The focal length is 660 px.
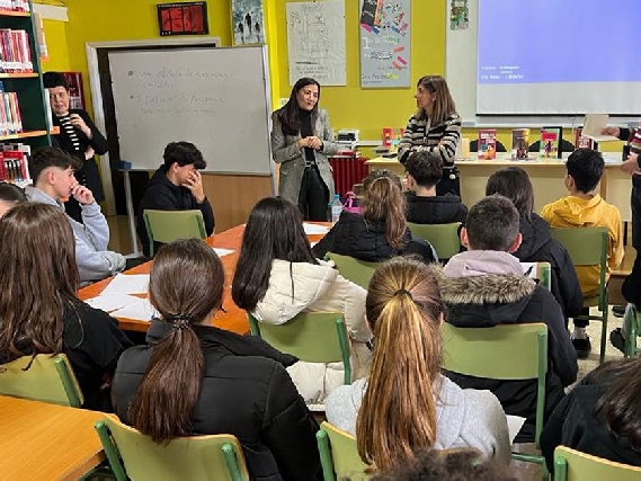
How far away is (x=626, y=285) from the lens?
2940 millimetres

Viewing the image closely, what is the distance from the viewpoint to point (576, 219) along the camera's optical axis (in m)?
3.31

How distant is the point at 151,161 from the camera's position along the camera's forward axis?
6.53 meters

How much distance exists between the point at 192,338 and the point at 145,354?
0.18 metres

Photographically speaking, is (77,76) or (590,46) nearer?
(590,46)

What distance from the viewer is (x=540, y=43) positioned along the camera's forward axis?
229 inches

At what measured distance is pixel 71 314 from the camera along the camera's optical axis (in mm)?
2023

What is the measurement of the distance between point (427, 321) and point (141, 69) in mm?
5622

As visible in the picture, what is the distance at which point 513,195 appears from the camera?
3062 millimetres

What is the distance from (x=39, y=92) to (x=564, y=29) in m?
4.30

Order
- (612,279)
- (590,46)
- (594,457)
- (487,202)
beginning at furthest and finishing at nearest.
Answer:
(590,46), (612,279), (487,202), (594,457)

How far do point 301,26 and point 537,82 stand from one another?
2.33 metres

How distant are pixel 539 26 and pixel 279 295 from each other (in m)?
4.60

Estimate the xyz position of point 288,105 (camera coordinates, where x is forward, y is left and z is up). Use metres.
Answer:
(4.93, 0.24, 1.02)

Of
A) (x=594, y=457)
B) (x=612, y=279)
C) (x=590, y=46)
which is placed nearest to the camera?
(x=594, y=457)

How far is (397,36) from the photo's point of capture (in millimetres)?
6190

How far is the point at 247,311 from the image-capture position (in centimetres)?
232

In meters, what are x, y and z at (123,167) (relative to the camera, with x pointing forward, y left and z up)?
(6.52, 1.96, 0.73)

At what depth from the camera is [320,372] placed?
91.8 inches

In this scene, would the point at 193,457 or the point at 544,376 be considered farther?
the point at 544,376

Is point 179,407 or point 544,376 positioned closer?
point 179,407

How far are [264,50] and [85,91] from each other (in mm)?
2634

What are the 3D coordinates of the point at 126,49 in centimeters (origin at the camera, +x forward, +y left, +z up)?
(711, 210, 207)
